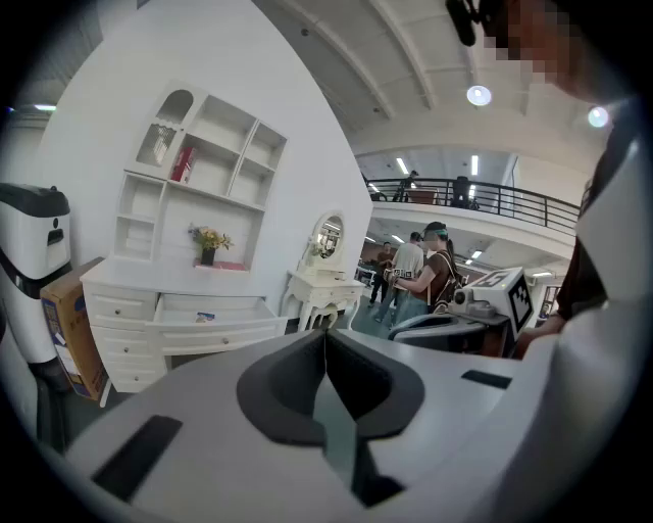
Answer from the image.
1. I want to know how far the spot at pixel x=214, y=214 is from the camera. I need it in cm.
I'd say 104.7cm.
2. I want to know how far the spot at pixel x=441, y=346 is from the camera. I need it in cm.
I'd say 10.3cm.
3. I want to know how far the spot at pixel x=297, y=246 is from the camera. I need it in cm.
I'd say 170.1cm.
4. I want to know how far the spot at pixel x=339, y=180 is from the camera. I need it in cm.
I'd say 190.7cm.
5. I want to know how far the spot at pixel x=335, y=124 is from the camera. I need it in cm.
I'd say 161.4cm.
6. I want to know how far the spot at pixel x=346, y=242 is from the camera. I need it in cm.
I'd say 230.3cm.
